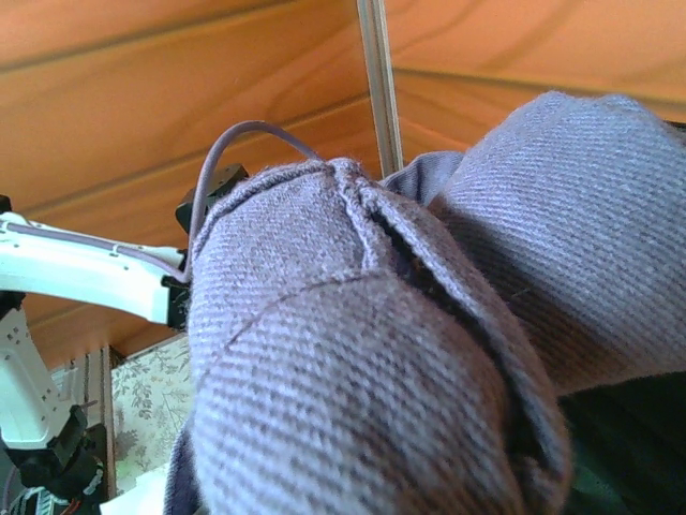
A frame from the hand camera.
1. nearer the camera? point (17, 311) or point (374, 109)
point (17, 311)
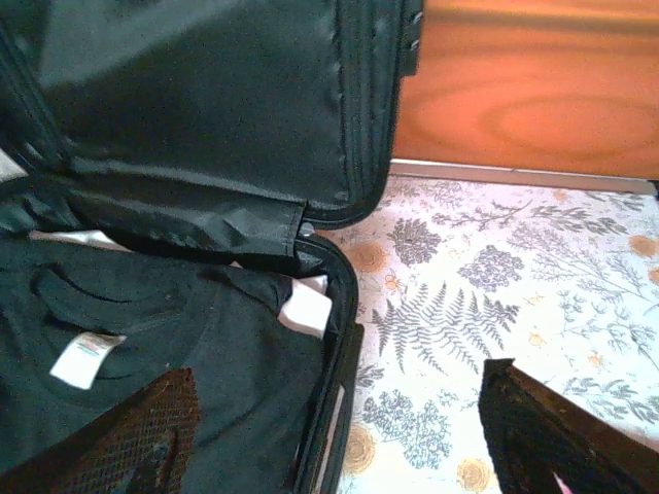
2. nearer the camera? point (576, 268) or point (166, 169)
point (166, 169)
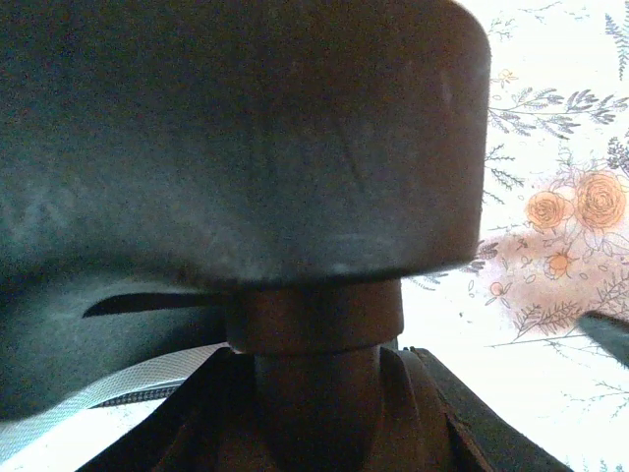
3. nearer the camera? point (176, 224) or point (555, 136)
point (176, 224)
